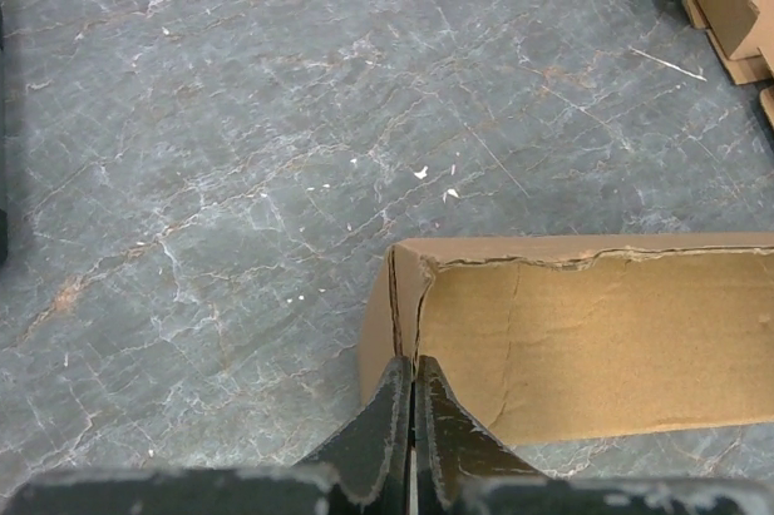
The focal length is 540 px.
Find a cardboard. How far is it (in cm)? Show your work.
Location: (599, 335)
Edges: (650, 236), (654, 431)
Apparent size = sqrt((654 - 650)^2 + (431 - 236)^2) = 195 px
Real size: about 6.6 cm
Distance from the camera = focal length * real size / apparent size = 540 * 6.6 / 195 = 18.3 cm
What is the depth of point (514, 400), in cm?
17.3
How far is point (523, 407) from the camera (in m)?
0.174
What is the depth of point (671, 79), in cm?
42.8
